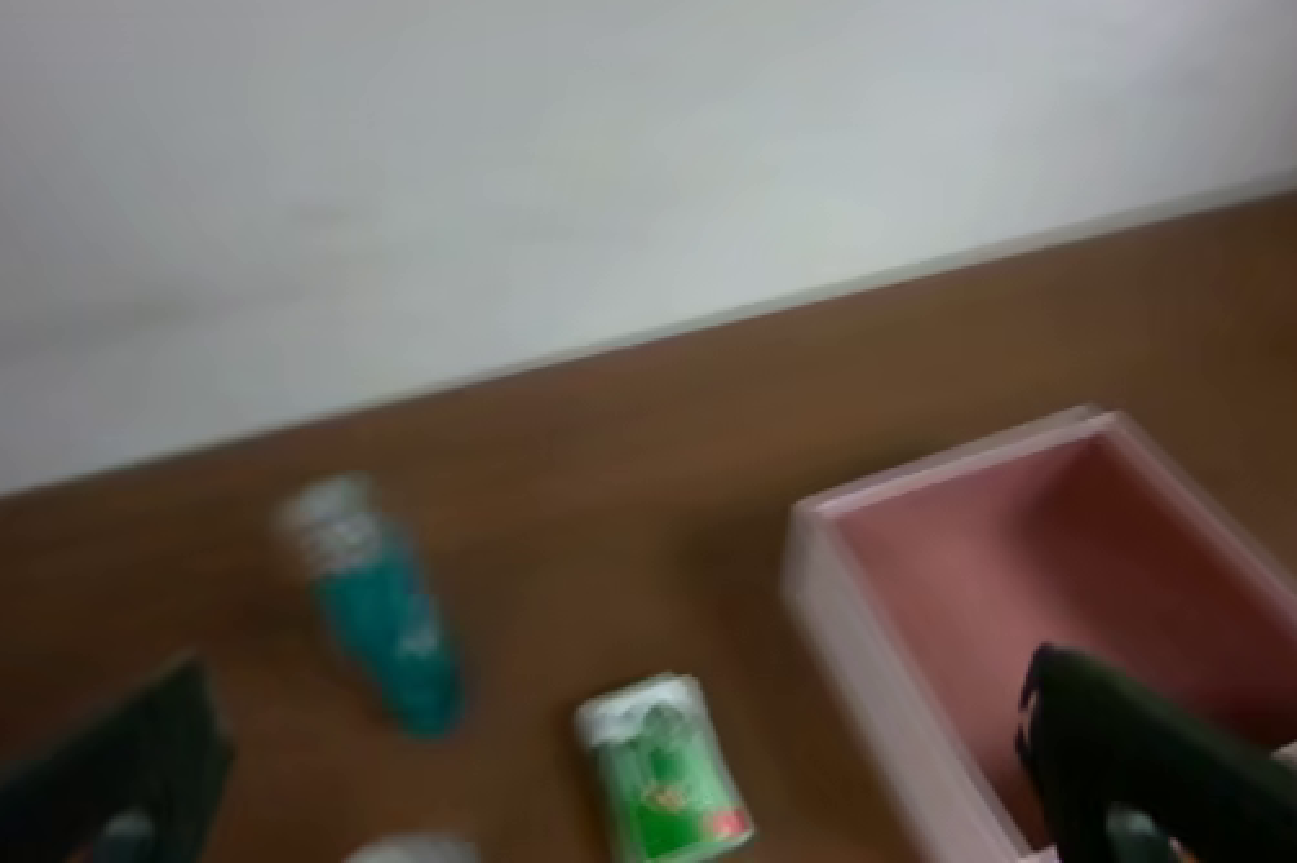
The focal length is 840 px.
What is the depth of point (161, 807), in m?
0.083
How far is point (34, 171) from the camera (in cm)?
48.7
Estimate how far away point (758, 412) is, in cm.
62.8
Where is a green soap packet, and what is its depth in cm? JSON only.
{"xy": [678, 815], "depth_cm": 40.9}
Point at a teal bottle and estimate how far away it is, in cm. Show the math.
Position in the image: (375, 595)
Edges: (331, 630), (425, 588)
Size in pixels = sqrt((425 - 331)^2 + (630 - 588)^2) = 103 px
Actual size ≈ 4.7 cm
Distance = focal length * actual size / size in pixels = 840 * 4.7 / 103 = 38.3 cm
